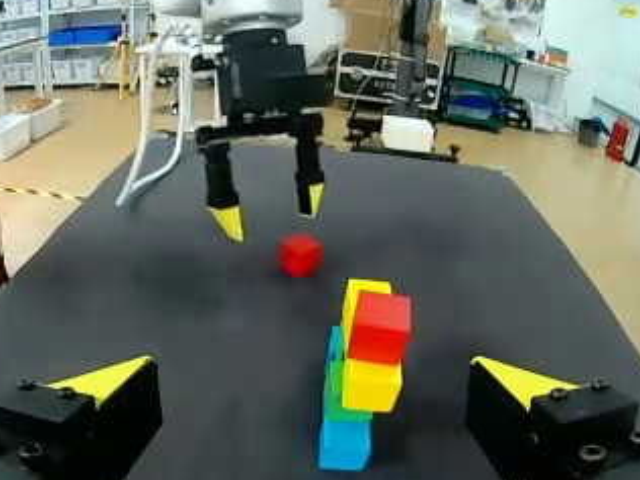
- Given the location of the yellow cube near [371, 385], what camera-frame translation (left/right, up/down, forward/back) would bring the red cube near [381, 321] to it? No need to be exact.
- left by 0 cm, then down by 4 cm, then forward by 0 cm
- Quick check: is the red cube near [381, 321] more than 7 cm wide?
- nope
